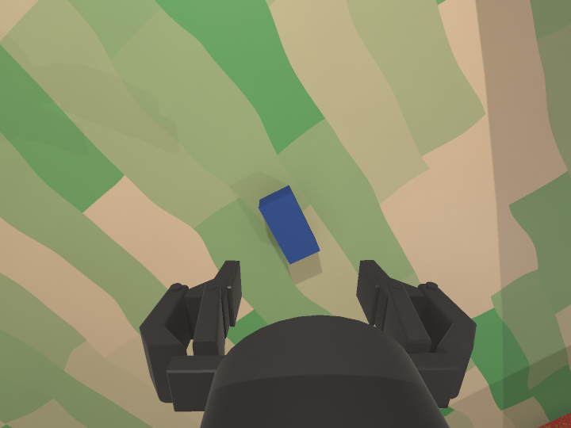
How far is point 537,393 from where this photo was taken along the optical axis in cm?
37.1

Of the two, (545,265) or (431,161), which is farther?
(545,265)

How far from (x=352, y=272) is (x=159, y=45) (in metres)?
0.276

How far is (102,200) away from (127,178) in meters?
0.033

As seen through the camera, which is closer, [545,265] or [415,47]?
[415,47]

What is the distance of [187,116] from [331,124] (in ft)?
0.412

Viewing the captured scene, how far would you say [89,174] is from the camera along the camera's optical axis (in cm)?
22.8

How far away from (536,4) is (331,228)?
250 millimetres

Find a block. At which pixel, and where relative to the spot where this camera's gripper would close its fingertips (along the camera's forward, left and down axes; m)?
(289,224), offset (0.090, 0.004, -0.025)

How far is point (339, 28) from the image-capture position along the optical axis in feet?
0.664

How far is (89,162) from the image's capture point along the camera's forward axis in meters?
0.224

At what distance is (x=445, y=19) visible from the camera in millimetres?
205

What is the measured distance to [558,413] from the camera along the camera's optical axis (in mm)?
391

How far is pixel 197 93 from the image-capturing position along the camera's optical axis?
0.211 metres

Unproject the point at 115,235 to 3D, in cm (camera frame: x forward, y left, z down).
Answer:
(24.8, 16.8, 2.1)

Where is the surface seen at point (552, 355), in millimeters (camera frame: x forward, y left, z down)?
(346, -367, 194)

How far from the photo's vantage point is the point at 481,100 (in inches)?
8.97

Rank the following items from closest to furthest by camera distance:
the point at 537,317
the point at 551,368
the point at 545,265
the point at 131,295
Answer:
the point at 131,295 → the point at 545,265 → the point at 537,317 → the point at 551,368
